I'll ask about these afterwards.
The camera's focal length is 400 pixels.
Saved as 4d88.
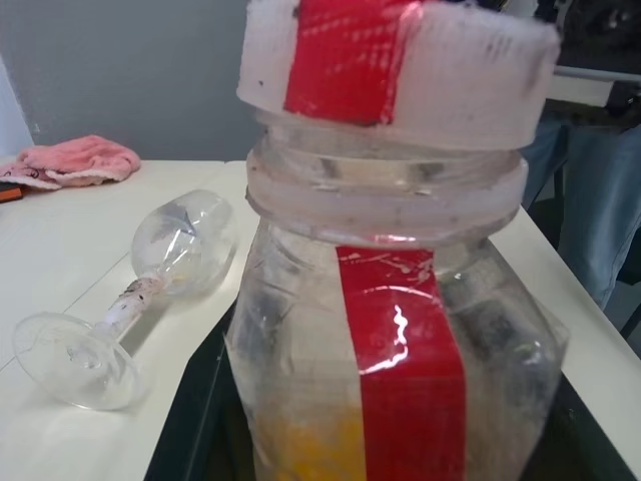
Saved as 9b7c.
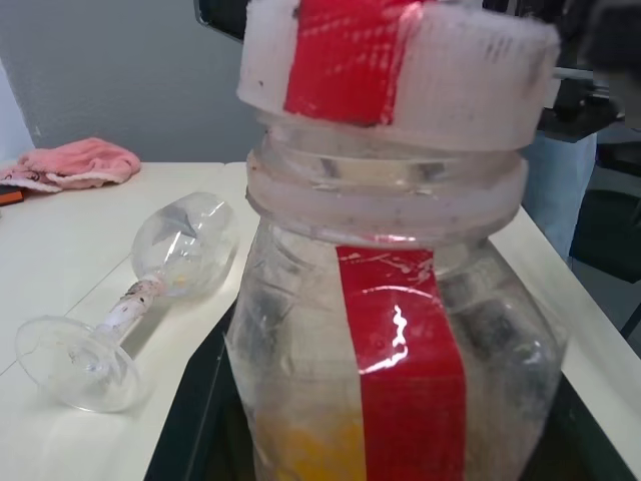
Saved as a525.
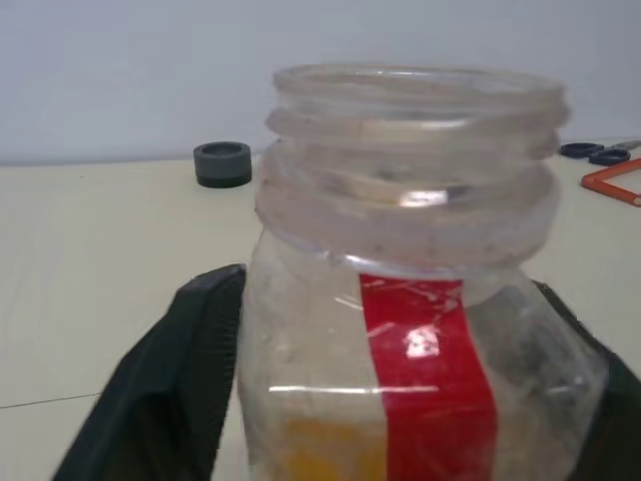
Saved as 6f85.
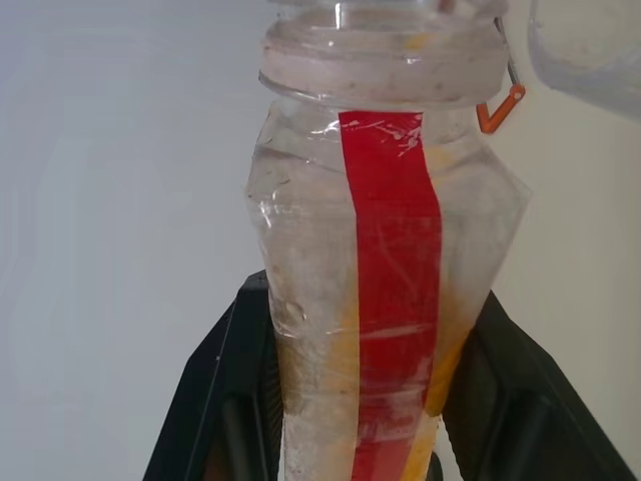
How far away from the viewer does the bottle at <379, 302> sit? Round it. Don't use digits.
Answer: Six centimetres
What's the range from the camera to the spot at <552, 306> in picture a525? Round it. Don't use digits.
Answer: Eight centimetres
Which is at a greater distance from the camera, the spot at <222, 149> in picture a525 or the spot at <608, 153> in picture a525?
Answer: The spot at <608, 153> in picture a525
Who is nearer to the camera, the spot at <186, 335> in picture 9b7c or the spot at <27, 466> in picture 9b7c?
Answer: The spot at <27, 466> in picture 9b7c
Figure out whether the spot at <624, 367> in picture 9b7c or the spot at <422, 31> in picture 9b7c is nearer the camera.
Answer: The spot at <422, 31> in picture 9b7c
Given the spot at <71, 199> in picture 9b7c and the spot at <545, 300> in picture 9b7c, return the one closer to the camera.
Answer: The spot at <545, 300> in picture 9b7c
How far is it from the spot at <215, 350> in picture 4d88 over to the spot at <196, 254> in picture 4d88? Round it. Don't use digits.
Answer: Twenty-six centimetres
